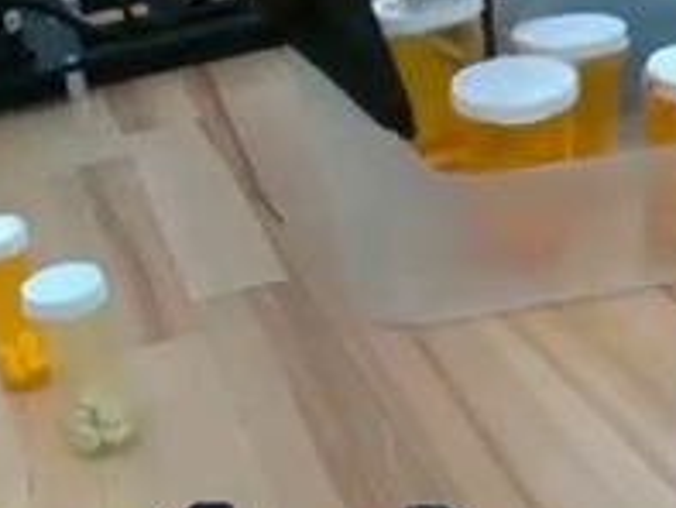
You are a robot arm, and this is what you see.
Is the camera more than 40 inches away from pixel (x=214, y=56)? No.
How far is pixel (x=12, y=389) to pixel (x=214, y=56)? Best guess: 14.6 inches.
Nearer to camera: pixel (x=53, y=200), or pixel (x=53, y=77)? Pixel (x=53, y=200) is nearer.
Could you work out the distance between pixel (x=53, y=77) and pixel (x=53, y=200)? They're about 6.3 inches apart.
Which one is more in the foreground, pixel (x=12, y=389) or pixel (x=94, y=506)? Pixel (x=94, y=506) is closer.
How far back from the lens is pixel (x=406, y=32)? Maybe 17.1 inches.
